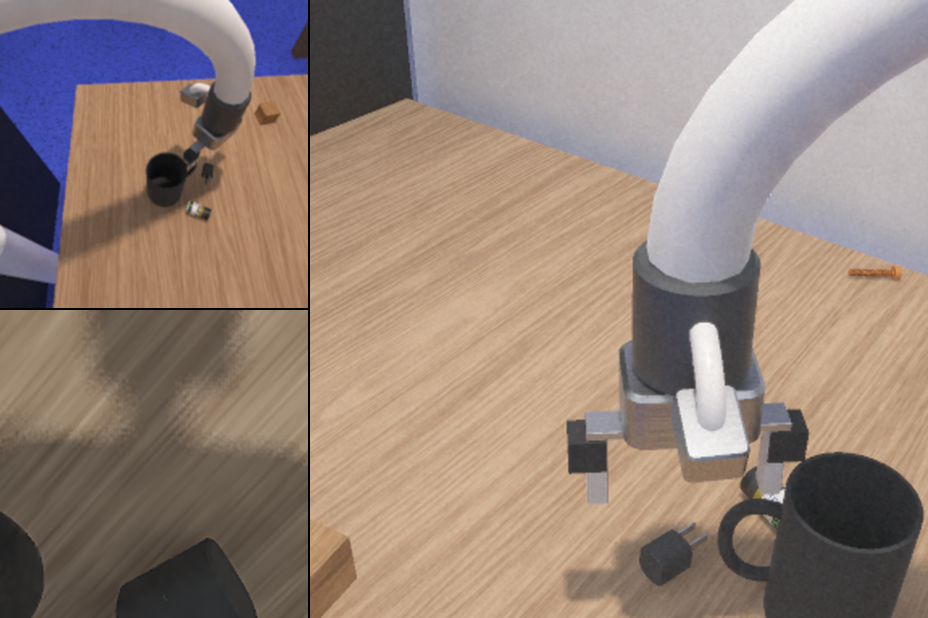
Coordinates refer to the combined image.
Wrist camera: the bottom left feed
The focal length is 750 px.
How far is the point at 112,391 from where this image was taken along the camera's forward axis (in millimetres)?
191

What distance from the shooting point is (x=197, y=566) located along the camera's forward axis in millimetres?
177

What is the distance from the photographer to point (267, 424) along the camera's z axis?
0.19 metres

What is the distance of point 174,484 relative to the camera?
7.70 inches

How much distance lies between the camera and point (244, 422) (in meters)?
0.19

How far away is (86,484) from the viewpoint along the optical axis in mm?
197
